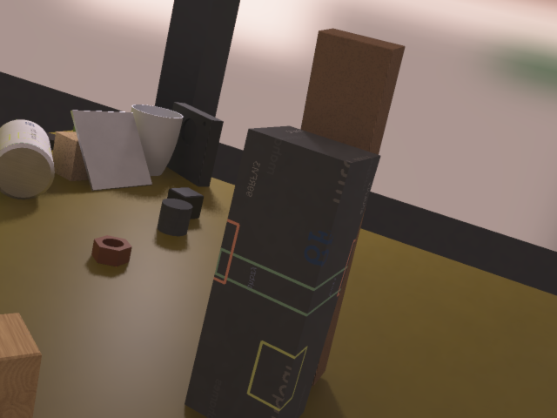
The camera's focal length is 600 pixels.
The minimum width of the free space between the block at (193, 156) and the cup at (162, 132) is 1.2 centimetres.
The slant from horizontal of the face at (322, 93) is 80°.
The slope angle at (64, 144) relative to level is 90°.
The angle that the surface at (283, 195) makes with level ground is 90°.
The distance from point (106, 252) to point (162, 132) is 32.9 centimetres.
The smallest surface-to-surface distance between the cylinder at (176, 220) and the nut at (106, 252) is 8.7 centimetres.
